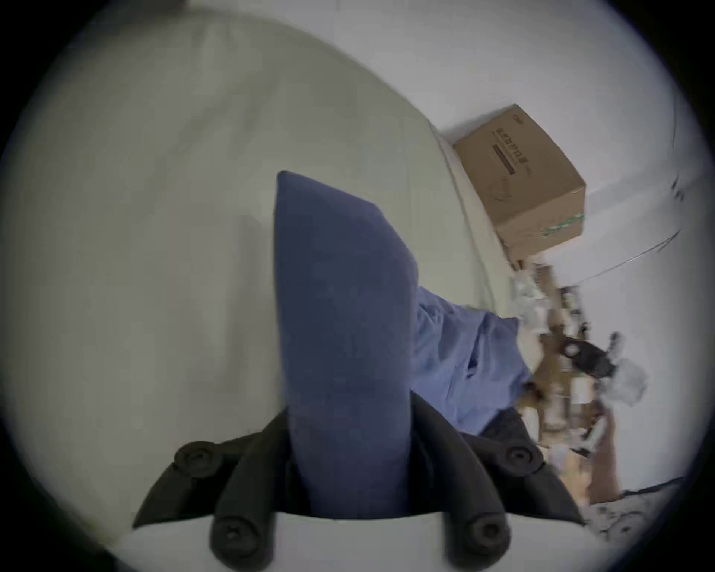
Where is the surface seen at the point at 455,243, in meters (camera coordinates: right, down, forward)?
(0.156, -0.069, 0.313)

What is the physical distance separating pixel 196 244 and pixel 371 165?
0.216 meters

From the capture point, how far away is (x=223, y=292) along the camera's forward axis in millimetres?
110

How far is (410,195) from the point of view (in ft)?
0.890

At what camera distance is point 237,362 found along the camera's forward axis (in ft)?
0.342

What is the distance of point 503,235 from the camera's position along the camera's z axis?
0.815m

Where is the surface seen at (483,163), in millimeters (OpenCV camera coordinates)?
(626, -613, 816)

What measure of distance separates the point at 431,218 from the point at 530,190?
2.525ft

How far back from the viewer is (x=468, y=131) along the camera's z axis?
0.877 meters

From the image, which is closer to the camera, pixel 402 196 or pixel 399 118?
pixel 402 196

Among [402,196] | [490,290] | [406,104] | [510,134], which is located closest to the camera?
[402,196]

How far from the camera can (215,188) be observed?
11.8cm

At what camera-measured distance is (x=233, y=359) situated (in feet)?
0.340

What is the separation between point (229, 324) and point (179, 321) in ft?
0.101

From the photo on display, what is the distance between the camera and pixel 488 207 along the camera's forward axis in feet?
2.618

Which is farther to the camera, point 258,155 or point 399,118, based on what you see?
point 399,118

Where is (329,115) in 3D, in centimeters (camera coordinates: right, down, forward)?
(-3.9, -23.5, 22.6)

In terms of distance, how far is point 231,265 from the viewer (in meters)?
0.116

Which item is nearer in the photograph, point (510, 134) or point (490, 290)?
point (490, 290)

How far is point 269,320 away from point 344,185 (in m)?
0.147

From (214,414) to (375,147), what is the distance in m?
0.344

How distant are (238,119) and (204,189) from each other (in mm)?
97

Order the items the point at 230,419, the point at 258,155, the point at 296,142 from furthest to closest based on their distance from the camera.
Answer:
the point at 296,142 > the point at 258,155 > the point at 230,419
